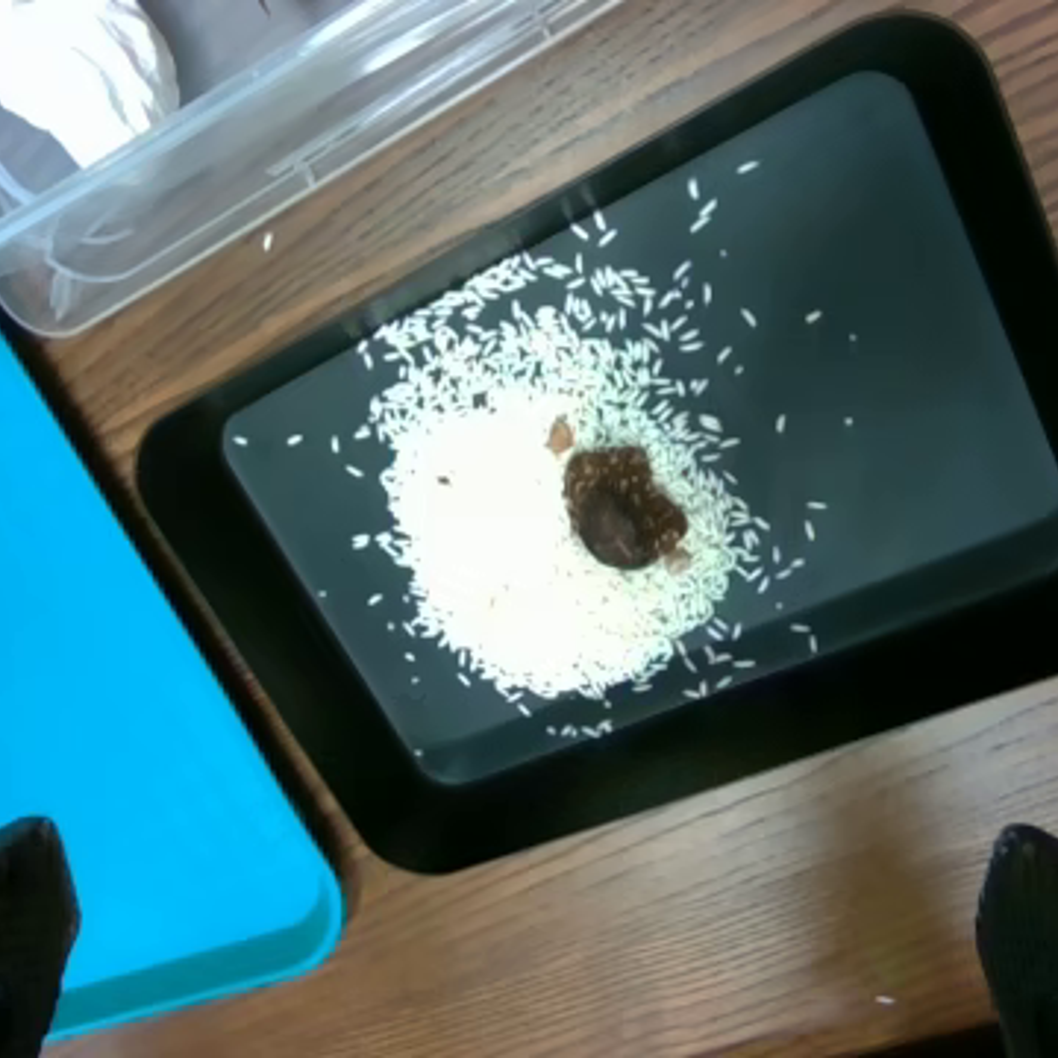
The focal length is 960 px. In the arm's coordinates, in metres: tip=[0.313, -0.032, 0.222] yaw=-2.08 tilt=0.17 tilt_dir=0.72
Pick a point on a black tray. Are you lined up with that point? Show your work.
Black tray: pixel (983, 583)
Spot straight below the gripper: (638, 379)
Offset right in the picture ≈ 0.115 m
Offset up in the picture ≈ -0.062 m
Picture right, in the arm's axes = (cos(yaw), sin(yaw)) = (cos(-2.08), sin(-2.08)) = (-0.487, -0.873)
Picture up, in the arm's axes = (-sin(yaw), cos(yaw)) = (0.873, -0.487)
Move = offset right × picture right + offset up × picture up = 0.115 × (-0.487, -0.873) + (-0.062) × (0.873, -0.487) = (-0.110, -0.070) m
Target = tip + move = (0.313, -0.032) + (-0.110, -0.070) = (0.203, -0.102) m
Distance to move = √((-0.110)² + (-0.070)²) = 0.130 m
Lined up (within 0.02 m)? 0.130 ≥ 0.02, so no
